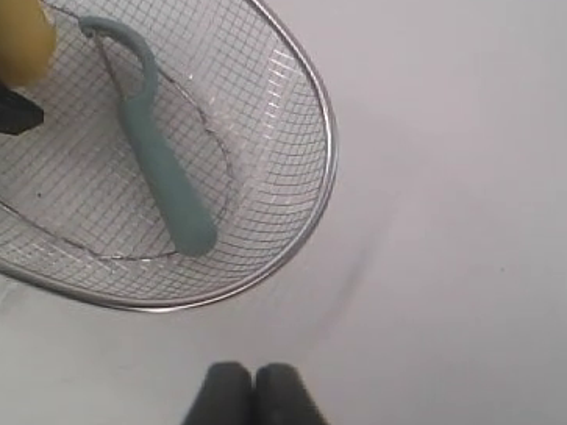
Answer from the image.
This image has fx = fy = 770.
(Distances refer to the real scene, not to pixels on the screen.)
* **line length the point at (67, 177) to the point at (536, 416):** 11.7 inches
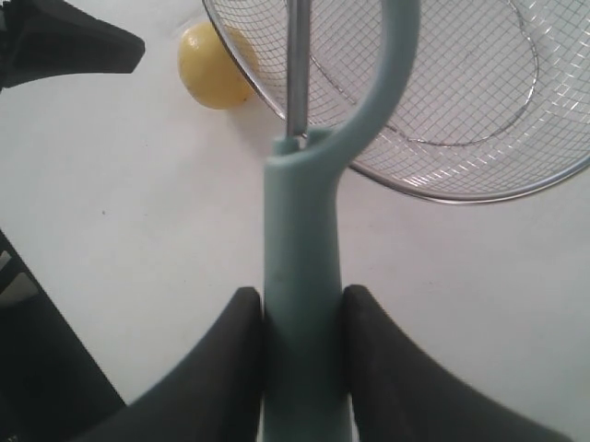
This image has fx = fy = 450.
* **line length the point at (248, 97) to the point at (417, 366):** 12.1 inches
